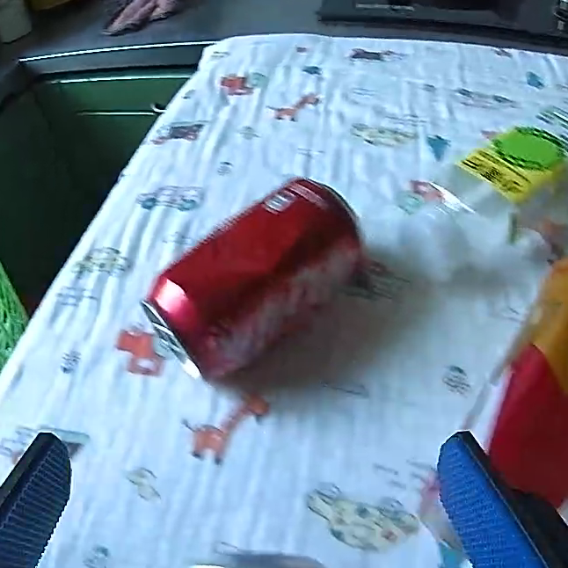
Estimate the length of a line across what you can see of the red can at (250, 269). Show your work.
Real size ≈ 6.3 cm
Opposite edges: (219, 226), (292, 327)
Size in the image = √((292 − 219)² + (327 − 226)²) = 125 px
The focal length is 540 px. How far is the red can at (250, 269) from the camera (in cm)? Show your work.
Depth = focal length × real size / size in the image = 540 × 6.3 / 125 = 27.2 cm
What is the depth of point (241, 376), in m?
0.288
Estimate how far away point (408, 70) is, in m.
0.452
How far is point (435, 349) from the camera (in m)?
0.274
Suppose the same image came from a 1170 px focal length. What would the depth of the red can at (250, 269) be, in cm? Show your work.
Depth = focal length × real size / size in the image = 1170 × 6.3 / 125 = 59.0 cm
